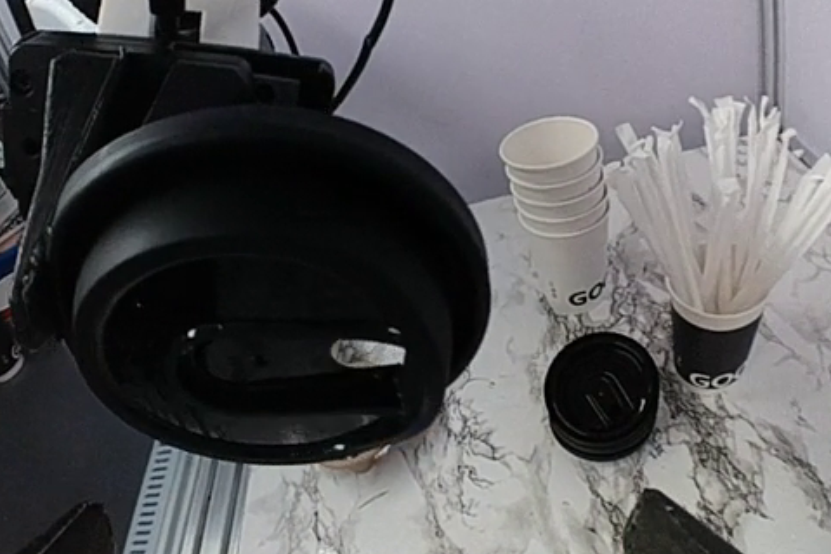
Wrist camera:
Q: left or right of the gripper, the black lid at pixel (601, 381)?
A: Right.
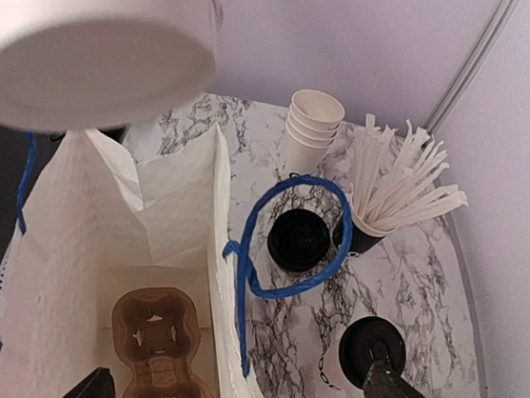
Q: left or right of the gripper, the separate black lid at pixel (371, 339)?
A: Right.
